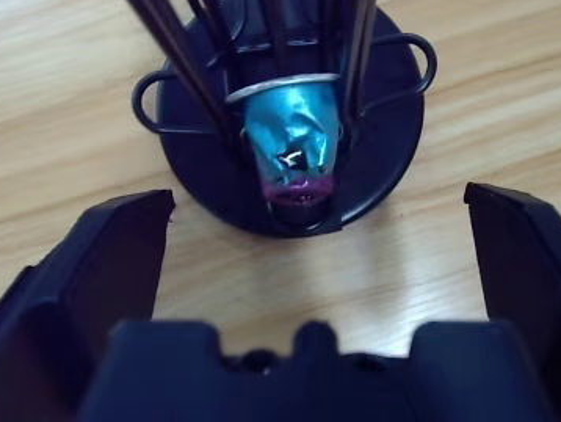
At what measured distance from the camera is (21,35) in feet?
0.71

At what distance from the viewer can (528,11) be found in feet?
0.64

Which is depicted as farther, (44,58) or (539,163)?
(44,58)

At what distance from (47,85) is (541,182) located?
0.21 m

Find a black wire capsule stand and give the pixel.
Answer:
(380, 132)

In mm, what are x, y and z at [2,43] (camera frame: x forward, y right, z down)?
(216, -123, -74)

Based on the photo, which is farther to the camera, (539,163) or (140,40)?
(140,40)

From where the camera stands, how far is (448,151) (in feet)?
0.63

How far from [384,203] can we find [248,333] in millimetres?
77

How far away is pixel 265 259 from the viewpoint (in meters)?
0.19

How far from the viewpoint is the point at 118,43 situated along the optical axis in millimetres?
211

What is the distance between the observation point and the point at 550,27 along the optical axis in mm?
194

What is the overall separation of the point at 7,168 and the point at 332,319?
152mm

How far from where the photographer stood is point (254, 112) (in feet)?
0.47

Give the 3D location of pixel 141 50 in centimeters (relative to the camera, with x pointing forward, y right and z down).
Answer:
(20.9, -6.0, -7.0)

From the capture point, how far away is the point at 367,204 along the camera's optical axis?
184mm

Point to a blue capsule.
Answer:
(295, 141)

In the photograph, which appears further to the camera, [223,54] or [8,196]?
[8,196]

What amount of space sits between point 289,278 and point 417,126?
0.08m
